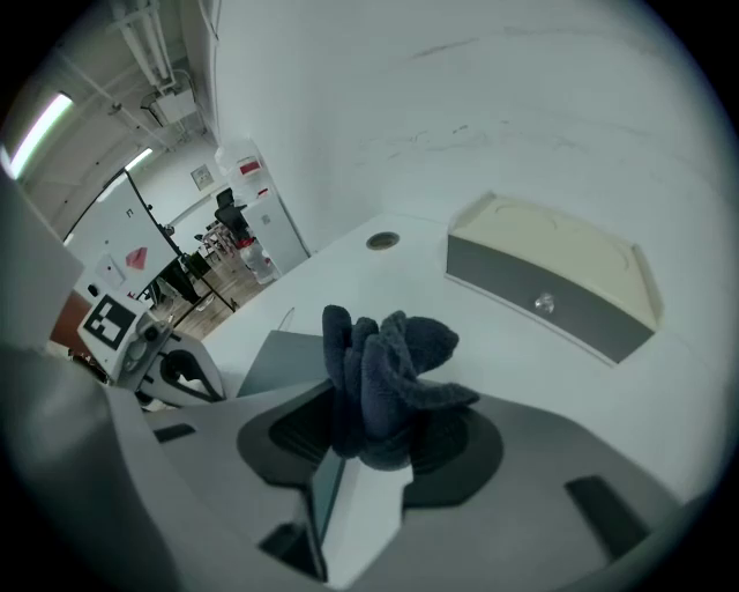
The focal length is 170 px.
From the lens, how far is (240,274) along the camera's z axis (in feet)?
7.161

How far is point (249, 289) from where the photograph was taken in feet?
5.953

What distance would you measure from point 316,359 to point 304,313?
94 mm

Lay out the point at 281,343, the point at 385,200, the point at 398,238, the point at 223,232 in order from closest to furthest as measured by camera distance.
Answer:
the point at 281,343 → the point at 398,238 → the point at 385,200 → the point at 223,232

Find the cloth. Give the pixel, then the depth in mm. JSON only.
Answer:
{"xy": [388, 370], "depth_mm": 80}

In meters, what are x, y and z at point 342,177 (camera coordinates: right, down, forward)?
(-0.087, -0.355, 0.474)

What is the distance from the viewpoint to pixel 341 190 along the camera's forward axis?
52.3 cm

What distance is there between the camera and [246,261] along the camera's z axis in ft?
5.348

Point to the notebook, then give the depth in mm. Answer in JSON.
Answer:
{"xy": [278, 361], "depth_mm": 187}

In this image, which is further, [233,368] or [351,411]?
[233,368]

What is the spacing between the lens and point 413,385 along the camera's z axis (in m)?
0.078

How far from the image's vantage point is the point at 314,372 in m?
0.167

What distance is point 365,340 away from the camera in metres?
0.100

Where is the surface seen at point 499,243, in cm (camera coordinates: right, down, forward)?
(12.9, -5.0, 14.8)

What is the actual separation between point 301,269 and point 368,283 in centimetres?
16.5

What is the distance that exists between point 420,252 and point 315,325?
0.662 ft

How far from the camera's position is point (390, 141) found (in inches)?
11.15

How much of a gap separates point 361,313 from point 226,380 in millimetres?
221

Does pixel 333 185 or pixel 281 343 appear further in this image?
pixel 333 185
